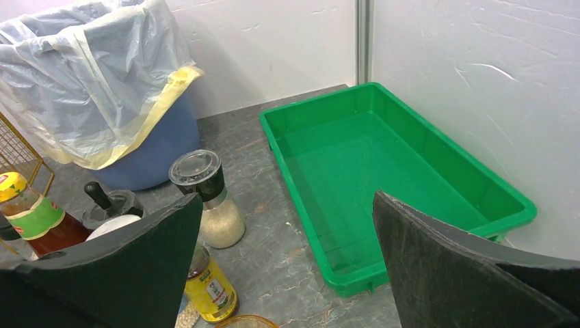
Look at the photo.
(1) The white-lidded jar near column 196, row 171 lands on which side, left or right, if the image is flipped top-to-bottom?
Solution: Left.
(2) Of the yellow bottle cap near column 15, row 186 or the white-lidded jar, which one would someone be wrong to call the one on the right in this photo?
Solution: The yellow bottle cap.
(3) Sliding the camera sideways to centre the small bottle near column 47, row 227, which way should it move, left or right?
Solution: Left.
(4) Which way should the small bottle near column 47, row 227 slide to get farther from the centre of the photo, left or right?
Solution: Left.
